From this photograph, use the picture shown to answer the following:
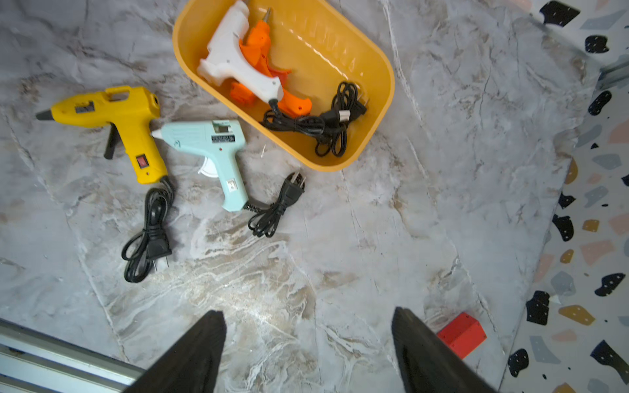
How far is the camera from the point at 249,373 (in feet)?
0.982

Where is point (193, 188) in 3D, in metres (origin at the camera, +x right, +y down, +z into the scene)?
(-0.156, -0.009, 0.296)

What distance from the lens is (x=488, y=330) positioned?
0.356 metres

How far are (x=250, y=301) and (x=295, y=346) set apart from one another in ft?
0.292

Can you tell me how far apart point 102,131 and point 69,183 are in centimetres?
7.2

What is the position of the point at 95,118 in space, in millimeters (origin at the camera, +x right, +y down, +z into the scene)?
(-252, -85, 259)

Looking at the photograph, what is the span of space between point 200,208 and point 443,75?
0.415m

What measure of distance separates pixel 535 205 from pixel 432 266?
211mm

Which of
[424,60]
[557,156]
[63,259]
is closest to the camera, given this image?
[63,259]

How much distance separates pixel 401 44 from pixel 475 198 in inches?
10.11

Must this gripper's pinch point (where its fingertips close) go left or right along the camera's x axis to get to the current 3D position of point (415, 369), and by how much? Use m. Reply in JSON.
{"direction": "right", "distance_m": 0.038}

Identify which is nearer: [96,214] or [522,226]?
[96,214]

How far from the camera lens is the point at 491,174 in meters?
0.362

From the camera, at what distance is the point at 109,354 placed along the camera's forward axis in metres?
0.276

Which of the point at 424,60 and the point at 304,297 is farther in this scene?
the point at 424,60

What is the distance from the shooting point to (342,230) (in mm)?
323

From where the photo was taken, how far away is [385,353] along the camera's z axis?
32.9 centimetres

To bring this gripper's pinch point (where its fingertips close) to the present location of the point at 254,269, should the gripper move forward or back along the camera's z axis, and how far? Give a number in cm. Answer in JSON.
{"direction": "forward", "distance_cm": 20.9}

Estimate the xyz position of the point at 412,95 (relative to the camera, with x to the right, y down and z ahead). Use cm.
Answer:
(16.1, -14.7, 34.4)

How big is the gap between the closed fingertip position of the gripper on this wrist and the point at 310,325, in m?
0.250

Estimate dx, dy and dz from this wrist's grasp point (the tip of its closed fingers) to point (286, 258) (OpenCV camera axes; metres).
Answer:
(-0.034, 0.032, 0.215)

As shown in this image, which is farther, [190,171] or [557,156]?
[557,156]

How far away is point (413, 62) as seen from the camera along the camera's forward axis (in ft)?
1.132

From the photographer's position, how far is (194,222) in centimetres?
29.5

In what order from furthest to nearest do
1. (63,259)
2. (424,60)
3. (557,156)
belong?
(557,156), (424,60), (63,259)

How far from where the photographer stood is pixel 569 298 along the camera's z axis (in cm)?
37.1

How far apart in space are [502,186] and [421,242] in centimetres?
16.8
